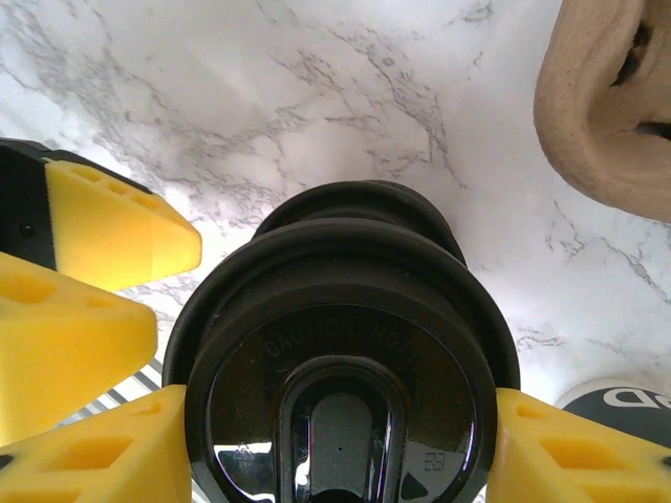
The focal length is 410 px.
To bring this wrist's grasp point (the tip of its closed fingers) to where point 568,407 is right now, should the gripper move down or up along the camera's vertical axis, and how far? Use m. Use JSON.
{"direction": "down", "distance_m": 0.038}

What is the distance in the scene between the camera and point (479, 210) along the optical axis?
0.673 ft

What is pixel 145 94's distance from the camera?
0.240m

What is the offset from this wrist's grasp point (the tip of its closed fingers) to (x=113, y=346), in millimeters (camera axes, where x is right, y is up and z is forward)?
(-53, 15, 3)

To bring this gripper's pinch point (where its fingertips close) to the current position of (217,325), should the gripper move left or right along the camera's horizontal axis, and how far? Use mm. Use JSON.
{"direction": "left", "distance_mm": 26}

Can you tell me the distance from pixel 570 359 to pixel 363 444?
168 millimetres

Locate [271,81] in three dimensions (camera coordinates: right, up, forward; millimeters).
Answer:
(-34, 92, 219)

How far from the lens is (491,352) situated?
0.320ft

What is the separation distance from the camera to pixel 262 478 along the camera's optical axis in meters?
0.091

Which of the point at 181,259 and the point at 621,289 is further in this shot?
the point at 621,289

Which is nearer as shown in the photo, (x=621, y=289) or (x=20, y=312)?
(x=20, y=312)

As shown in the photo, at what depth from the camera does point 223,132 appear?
232 millimetres

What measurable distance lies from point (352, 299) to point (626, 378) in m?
0.195

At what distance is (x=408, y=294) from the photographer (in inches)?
3.25

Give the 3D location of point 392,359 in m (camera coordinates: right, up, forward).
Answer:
(0.012, -0.022, 0.085)

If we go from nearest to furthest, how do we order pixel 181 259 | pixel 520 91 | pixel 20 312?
pixel 20 312
pixel 181 259
pixel 520 91

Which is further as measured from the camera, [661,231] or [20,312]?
[661,231]

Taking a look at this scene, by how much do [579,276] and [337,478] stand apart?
6.55 inches

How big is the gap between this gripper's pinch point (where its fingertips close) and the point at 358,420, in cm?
0.8

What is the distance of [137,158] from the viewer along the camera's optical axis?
0.251 meters

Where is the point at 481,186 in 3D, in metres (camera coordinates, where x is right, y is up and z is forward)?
(0.072, 0.034, 0.202)

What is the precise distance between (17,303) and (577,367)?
9.15 inches

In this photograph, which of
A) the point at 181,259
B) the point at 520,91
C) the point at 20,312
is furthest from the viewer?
the point at 520,91

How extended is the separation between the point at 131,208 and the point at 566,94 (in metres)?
0.156

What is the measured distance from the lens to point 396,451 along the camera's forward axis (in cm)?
8.8

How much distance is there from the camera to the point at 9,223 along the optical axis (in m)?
0.156
